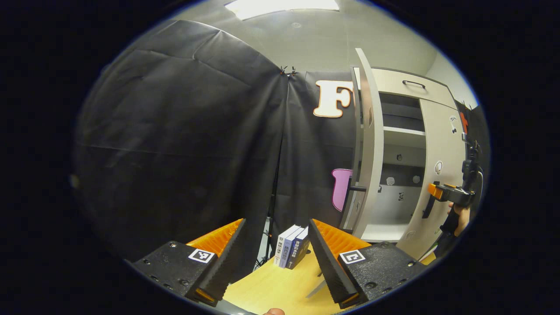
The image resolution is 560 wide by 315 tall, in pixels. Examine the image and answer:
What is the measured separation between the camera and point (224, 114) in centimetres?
44.7

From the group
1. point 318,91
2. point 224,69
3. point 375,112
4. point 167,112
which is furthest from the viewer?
point 318,91

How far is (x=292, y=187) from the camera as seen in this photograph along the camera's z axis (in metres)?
0.793

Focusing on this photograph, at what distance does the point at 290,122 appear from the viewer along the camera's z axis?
79.7cm

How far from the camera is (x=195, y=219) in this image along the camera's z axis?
37.6cm

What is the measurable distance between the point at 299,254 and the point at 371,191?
0.631m

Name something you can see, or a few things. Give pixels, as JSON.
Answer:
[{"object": "wooden table", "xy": [271, 284]}, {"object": "white cabinet", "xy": [396, 82]}]

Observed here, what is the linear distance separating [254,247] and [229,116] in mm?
831

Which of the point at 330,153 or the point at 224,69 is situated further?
the point at 330,153

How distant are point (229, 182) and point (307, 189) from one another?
1.515ft

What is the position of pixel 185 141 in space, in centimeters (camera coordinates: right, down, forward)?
(-27.6, -5.8, 34.2)

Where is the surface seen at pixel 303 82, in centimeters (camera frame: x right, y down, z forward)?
(16.5, -59.1, 81.1)

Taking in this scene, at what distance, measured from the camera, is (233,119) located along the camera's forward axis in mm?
487

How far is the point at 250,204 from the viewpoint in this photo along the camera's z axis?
24.72 inches

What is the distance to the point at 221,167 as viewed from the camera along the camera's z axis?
47.1 cm

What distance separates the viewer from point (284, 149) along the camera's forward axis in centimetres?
78.6

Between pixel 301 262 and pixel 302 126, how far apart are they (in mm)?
943

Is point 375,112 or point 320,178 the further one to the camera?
point 320,178
